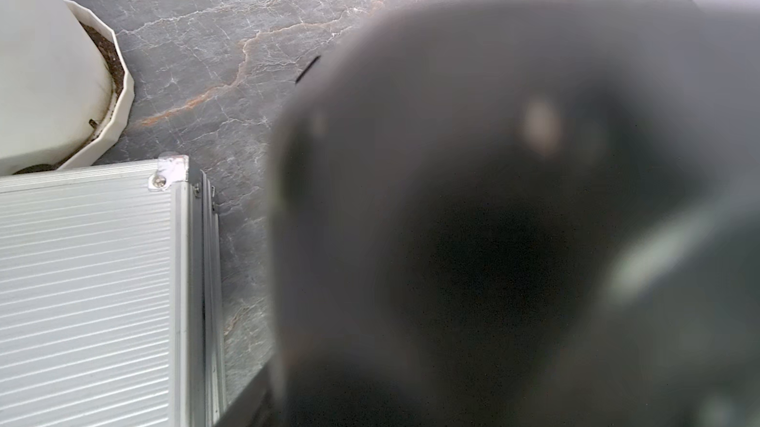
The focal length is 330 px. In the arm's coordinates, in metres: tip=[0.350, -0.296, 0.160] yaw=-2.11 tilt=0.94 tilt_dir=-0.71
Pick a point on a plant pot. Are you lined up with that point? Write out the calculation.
Plant pot: pixel (19, 78)
Where the gripper would land if it went straight down: (347, 347)
Offset right in the image: about -0.192 m
Offset up in the image: about 0.126 m
Image right, in the arm's axes = (cos(yaw), sin(yaw)) = (cos(-2.11), sin(-2.11)) = (-0.513, -0.858)
Image up, in the arm's axes = (-sin(yaw), cos(yaw)) = (0.858, -0.513)
Move = offset right * image right + offset up * image up = -0.192 * (-0.513, -0.858) + 0.126 * (0.858, -0.513) = (0.207, 0.100) m
Goal = tip + move = (0.350, -0.296) + (0.207, 0.100) = (0.557, -0.196) m
Distance to move = sqrt(0.207^2 + 0.100^2) = 0.230 m
Lined up (within 0.02 m)? 0.230 >= 0.02, so no
